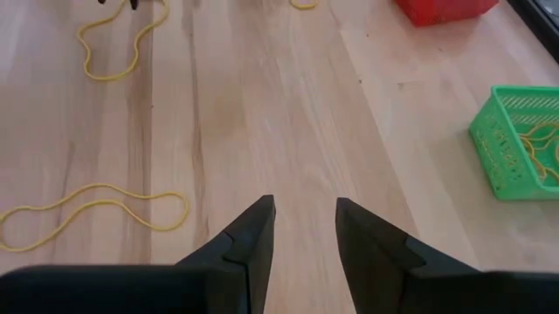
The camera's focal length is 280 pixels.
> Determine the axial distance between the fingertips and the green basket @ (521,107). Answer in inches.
~8.1 in.
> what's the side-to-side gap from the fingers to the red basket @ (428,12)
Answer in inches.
Right by 7.3 in.
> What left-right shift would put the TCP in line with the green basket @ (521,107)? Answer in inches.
Right by 9.7 in.
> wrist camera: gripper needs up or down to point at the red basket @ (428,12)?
Up.
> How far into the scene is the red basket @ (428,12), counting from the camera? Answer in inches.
~14.8 in.
